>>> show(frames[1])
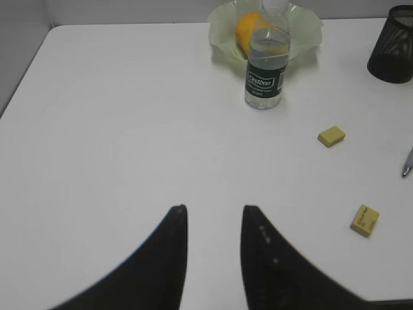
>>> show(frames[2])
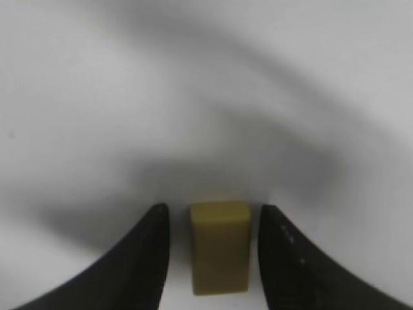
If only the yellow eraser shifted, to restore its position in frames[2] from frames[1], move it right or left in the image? left
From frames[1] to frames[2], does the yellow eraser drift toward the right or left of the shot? left
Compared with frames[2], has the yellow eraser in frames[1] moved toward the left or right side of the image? right
